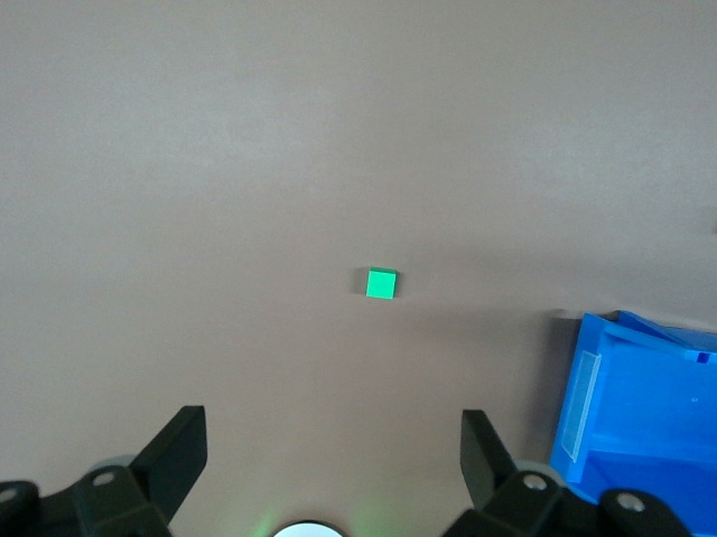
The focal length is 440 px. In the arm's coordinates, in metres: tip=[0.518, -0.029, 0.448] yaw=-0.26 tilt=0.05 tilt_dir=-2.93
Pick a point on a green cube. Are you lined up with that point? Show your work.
Green cube: at (381, 284)
Going straight down, the gripper lands at: (367, 285)
Gap right in the image ≈ 0.018 m
Gap up in the image ≈ 0.001 m
Image right, in the arm's axes = (cos(yaw), sin(yaw)) = (cos(-0.26), sin(-0.26)) = (0.966, -0.257)
Image up, in the arm's axes = (-sin(yaw), cos(yaw)) = (0.257, 0.966)
Move = gap right · image right + gap up · image up = 0.018 · (0.966, -0.257) + 0.001 · (0.257, 0.966) = (0.018, -0.004) m
Goal = tip + move = (0.518, -0.029) + (0.018, -0.004) = (0.536, -0.033) m
Distance to move = √(0.018² + (-0.004)²) = 0.018 m
Lined up (within 0.02 m)? 0.018 < 0.02, so yes
